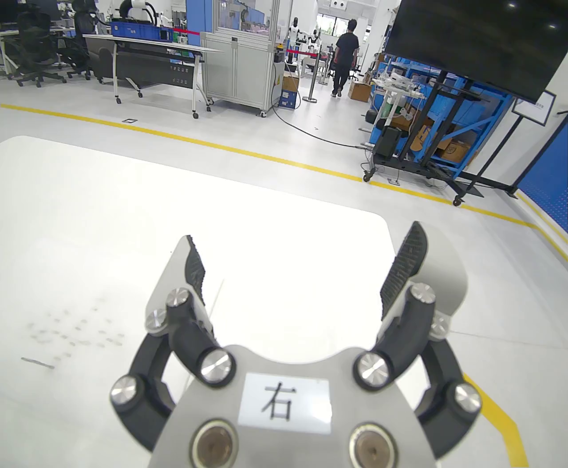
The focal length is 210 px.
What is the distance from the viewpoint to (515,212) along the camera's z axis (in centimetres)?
202.3

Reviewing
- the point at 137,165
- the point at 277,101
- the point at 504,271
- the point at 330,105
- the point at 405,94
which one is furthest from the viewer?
the point at 330,105

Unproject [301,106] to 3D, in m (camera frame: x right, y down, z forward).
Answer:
(0.289, -2.353, 4.185)

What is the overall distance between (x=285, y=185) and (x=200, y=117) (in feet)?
6.48

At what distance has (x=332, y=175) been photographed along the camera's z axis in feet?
7.09

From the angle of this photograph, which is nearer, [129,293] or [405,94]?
[129,293]

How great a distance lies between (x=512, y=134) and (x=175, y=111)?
14.005 ft

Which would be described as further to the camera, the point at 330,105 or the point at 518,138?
the point at 330,105

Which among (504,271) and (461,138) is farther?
(461,138)

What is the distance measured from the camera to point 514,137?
2.21m

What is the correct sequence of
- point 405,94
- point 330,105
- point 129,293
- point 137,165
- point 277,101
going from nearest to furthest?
point 129,293
point 137,165
point 405,94
point 277,101
point 330,105

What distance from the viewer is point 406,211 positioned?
182.8 centimetres

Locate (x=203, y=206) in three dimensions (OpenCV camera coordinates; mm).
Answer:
(-179, -40, 456)

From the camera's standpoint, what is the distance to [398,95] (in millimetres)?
2537

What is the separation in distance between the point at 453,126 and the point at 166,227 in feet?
10.04

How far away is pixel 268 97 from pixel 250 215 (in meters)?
3.21

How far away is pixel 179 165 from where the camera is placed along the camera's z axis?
1959 millimetres

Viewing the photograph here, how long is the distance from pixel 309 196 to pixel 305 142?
121.9cm

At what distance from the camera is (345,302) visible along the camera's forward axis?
329mm

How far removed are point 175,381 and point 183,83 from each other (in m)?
3.22

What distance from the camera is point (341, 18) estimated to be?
5.24m

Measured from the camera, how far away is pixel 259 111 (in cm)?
353.4

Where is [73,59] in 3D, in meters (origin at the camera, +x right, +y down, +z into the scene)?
(-3.322, -2.569, 2.885)
